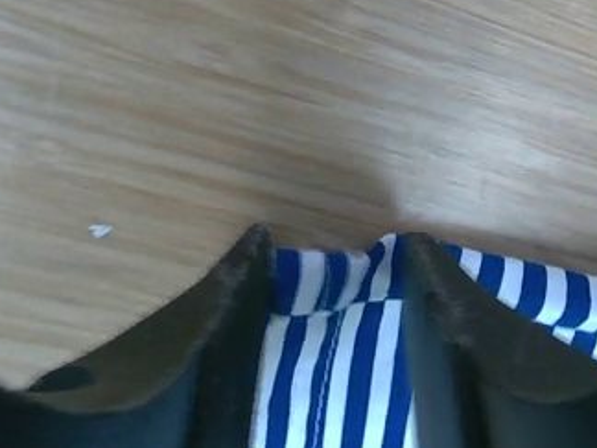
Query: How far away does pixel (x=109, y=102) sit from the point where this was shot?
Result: 14.0 cm.
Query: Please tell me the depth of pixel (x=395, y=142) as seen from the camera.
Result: 15.0 cm.
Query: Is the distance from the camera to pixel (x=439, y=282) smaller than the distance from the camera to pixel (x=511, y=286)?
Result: Yep.
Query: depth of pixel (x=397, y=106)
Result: 14.7 cm.
